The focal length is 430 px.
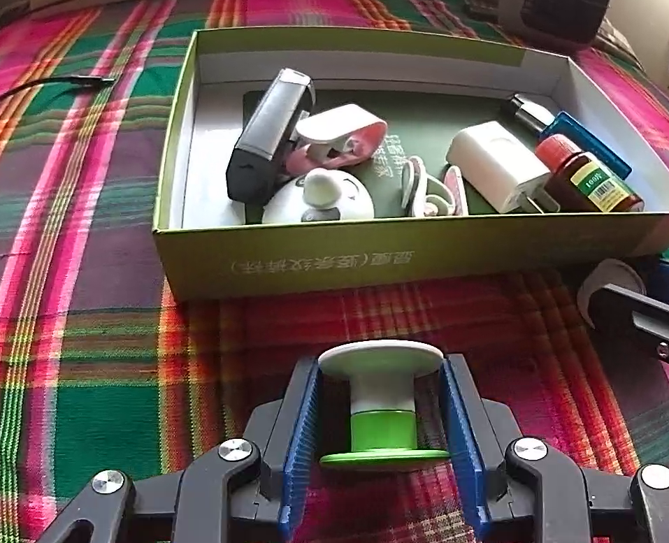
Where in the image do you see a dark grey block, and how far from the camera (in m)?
[266,138], 0.154 m

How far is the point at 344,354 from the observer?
0.107m

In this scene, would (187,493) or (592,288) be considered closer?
(187,493)

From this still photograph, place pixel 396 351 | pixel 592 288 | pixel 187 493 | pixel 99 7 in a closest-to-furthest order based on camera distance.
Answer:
1. pixel 187 493
2. pixel 396 351
3. pixel 592 288
4. pixel 99 7

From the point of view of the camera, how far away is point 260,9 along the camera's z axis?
308mm

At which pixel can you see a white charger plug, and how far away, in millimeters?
[500, 166], 172 millimeters

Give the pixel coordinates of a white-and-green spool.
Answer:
(379,407)

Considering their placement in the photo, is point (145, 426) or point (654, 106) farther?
point (654, 106)

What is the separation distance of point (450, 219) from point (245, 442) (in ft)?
0.286

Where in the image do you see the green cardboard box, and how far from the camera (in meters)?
(414, 257), 0.142 meters

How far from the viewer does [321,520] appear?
0.348 feet

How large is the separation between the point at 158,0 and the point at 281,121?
28.7 cm

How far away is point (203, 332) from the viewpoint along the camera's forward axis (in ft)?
0.447

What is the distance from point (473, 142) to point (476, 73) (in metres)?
0.094

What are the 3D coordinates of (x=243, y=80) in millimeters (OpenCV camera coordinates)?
(-53, -107, 223)

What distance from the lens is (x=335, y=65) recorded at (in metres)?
0.224

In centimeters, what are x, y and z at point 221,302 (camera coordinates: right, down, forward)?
(-3.9, 1.1, 14.3)

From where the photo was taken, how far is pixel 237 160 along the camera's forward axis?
0.152m

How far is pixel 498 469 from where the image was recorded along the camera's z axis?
0.235 ft

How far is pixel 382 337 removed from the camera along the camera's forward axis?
14.3 cm

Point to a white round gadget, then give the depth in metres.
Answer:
(319,196), 0.142 metres
